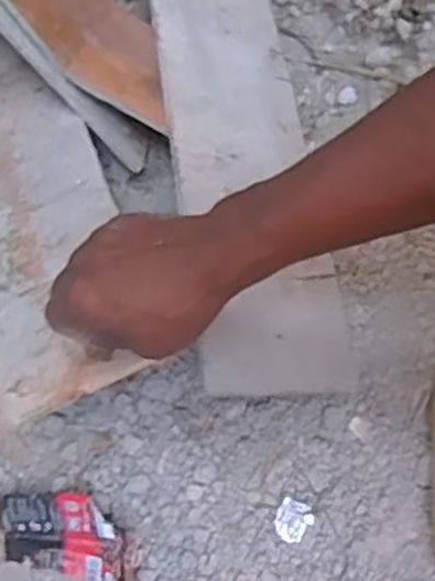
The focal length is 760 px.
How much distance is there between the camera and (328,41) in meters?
0.765

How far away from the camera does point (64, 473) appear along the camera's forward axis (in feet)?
1.928

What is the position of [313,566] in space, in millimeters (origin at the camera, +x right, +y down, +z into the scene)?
(72, 206, 560)

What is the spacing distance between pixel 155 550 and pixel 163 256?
0.867 feet

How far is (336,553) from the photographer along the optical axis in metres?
0.561

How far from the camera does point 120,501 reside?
1.946 ft

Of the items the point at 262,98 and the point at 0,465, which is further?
the point at 262,98

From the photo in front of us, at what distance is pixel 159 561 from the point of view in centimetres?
57.2

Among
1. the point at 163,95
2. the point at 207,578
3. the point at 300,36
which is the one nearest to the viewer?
the point at 207,578

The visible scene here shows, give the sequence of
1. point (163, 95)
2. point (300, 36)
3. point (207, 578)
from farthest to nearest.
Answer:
point (300, 36) > point (163, 95) > point (207, 578)

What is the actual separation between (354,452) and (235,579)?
13.2cm

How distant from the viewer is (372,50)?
0.751m

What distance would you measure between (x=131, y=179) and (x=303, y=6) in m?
0.264

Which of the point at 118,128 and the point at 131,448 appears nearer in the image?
the point at 131,448

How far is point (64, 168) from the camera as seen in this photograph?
0.620m

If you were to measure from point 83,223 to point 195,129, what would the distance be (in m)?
0.129

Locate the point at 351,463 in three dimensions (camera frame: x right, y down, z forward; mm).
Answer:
(105, 135, 587)

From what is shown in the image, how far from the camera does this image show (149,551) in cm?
57.8

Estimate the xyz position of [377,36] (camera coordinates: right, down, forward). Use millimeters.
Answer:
(158, -250, 758)

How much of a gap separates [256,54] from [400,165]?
1.328ft

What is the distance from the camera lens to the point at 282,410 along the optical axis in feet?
1.991

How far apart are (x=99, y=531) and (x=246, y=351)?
0.166 m
